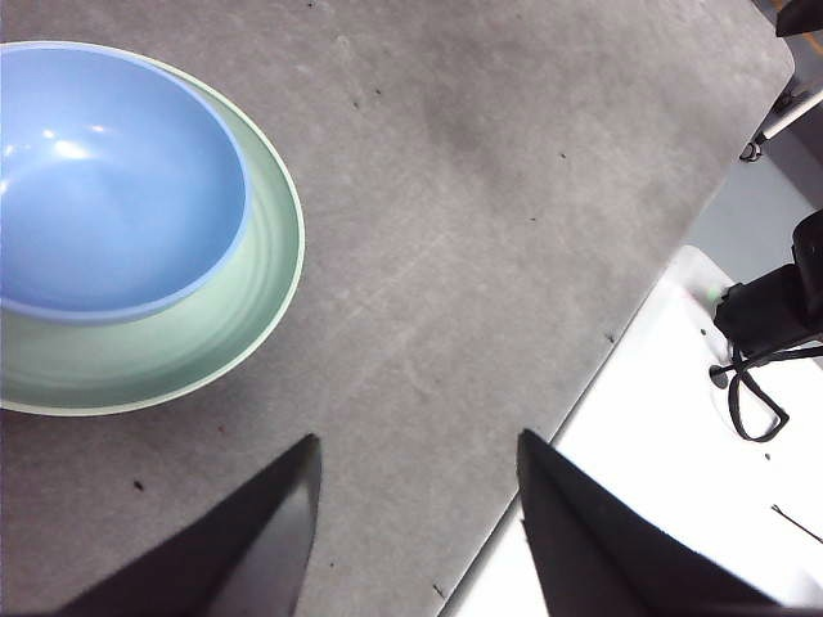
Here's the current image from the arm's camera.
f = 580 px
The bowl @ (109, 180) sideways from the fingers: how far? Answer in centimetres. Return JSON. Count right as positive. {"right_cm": -15.3}
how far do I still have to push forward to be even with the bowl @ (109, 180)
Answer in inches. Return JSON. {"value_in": 7.3}
